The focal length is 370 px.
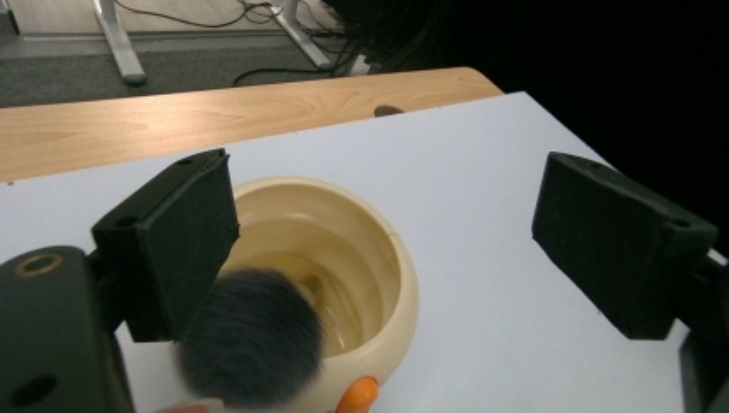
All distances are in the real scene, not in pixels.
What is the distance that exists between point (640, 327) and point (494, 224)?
0.926ft

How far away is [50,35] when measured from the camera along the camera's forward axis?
1.245m

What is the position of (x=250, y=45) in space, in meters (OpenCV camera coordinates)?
(-0.489, -0.696, 1.611)

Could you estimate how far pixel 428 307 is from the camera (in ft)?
0.869

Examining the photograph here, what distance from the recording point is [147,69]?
1290 mm

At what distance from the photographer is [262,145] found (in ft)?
1.037

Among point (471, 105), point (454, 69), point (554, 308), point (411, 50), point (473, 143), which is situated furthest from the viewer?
point (411, 50)

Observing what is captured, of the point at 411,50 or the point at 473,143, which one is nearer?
the point at 473,143

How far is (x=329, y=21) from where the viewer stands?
80.62 inches

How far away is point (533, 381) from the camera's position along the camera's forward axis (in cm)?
25.3

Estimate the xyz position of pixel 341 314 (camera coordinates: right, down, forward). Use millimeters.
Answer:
(-13, 65, 224)

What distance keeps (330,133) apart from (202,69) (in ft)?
4.144

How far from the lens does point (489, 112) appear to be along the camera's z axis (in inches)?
19.37

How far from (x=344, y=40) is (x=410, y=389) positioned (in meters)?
2.013

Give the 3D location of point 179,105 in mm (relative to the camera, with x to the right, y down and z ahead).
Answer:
(-171, -94, 347)

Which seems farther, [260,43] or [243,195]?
[260,43]

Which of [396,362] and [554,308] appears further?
[554,308]

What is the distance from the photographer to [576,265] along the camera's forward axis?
0.084m

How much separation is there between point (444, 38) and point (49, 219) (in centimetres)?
146.2

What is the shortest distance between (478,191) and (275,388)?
30.2cm

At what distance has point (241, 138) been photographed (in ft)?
1.130

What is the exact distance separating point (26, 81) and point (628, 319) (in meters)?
1.513

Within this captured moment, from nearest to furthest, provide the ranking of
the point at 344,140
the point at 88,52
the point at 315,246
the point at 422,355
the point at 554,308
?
the point at 315,246
the point at 422,355
the point at 554,308
the point at 344,140
the point at 88,52
